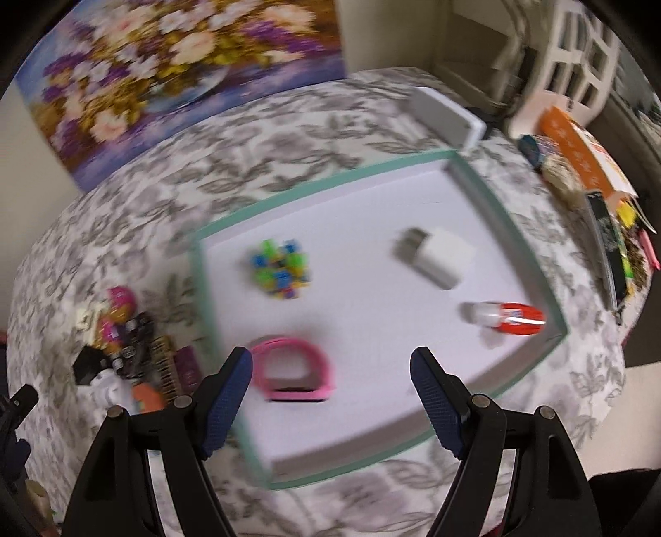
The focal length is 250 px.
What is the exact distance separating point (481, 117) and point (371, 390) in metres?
0.366

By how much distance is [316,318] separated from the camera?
205 millimetres

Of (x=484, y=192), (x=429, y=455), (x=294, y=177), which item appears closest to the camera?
(x=429, y=455)

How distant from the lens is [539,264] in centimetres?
17.8

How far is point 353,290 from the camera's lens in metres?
0.212

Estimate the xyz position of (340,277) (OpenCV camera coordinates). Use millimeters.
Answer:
(10, -5, 216)

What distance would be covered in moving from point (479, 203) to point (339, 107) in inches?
9.65

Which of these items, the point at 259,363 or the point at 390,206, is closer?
the point at 259,363

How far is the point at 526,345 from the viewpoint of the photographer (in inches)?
7.10

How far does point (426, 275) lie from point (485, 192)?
119mm

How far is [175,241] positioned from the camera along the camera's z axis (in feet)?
0.811

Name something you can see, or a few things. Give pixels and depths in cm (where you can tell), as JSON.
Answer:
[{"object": "white charger plug", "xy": [442, 256], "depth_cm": 18.8}, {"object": "flower painting", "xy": [174, 62]}, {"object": "pink wristband", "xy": [296, 374], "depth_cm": 19.1}, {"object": "orange-labelled white bottle", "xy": [506, 318], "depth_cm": 17.3}, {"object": "teal-rimmed white tray", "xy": [198, 285], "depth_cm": 19.6}]

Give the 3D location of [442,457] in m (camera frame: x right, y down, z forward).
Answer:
(0.093, 0.142, 0.157)

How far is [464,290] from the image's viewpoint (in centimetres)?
20.4

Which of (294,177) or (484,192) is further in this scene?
(294,177)

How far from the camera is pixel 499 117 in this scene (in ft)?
0.898

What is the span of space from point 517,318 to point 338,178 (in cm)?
20.7

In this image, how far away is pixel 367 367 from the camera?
18.9cm
